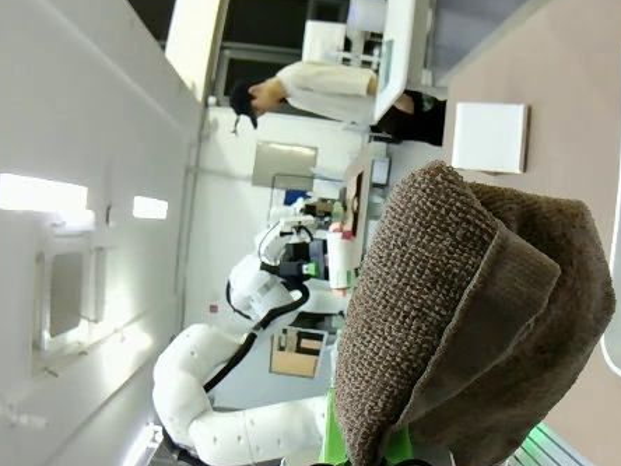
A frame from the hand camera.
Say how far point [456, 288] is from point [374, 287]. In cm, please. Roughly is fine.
My estimate is 2 centimeters.
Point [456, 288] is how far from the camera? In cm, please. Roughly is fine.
11 centimeters.
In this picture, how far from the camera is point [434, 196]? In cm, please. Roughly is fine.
Point [434, 196] sits about 11 centimeters away.
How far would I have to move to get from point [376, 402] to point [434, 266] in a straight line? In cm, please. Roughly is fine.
Close to 3 centimeters.
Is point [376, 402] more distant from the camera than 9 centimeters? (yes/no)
Yes.
